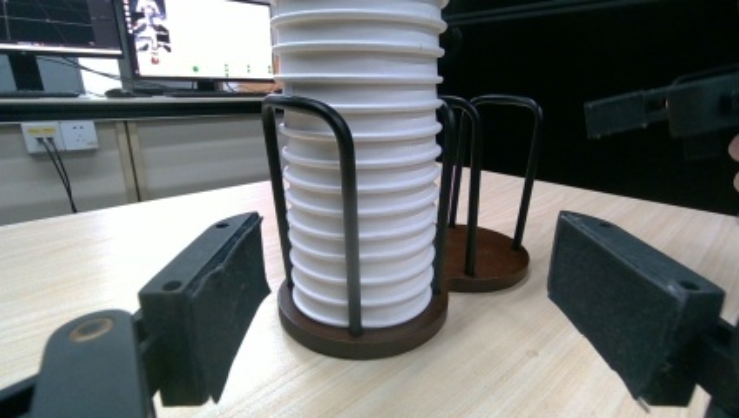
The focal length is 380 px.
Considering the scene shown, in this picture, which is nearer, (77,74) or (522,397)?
(522,397)

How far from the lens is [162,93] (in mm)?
1589

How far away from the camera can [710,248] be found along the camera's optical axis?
33.8 centimetres

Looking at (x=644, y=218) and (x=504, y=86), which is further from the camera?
(x=504, y=86)

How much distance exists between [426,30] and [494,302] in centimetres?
17.3

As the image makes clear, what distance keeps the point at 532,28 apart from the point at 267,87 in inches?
50.98

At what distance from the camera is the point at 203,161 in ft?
4.864

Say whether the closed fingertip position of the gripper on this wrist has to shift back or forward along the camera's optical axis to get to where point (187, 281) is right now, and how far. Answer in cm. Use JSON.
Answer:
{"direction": "back", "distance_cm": 5.3}

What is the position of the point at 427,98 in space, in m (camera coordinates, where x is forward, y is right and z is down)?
(0.182, 0.028, -0.054)

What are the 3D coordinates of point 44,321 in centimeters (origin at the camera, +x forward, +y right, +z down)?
(22.5, -19.5, 6.7)

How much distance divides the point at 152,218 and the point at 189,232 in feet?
0.231

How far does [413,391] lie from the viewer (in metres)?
0.178

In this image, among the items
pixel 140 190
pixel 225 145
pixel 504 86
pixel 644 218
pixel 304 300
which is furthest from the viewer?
pixel 225 145

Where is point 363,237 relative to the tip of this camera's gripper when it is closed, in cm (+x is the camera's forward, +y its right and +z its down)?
(7.1, -1.3, 0.6)

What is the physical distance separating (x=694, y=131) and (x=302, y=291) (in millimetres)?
212

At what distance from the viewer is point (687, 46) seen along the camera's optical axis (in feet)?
2.466

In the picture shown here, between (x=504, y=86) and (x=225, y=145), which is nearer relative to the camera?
(x=504, y=86)

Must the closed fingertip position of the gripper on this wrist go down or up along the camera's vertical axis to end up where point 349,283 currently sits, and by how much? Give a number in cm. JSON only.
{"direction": "down", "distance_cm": 2.9}

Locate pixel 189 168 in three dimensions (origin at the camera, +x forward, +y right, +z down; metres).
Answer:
(1.457, -0.698, -0.160)

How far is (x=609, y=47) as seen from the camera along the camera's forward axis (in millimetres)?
863

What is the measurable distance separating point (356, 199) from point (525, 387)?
0.121 m

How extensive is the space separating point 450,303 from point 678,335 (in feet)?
0.633

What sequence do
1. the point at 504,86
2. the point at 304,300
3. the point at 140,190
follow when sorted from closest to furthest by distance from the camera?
the point at 304,300, the point at 504,86, the point at 140,190

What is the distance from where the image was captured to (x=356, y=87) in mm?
165

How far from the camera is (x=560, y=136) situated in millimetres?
985

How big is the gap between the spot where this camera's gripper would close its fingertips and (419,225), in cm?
8.5

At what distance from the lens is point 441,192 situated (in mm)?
220
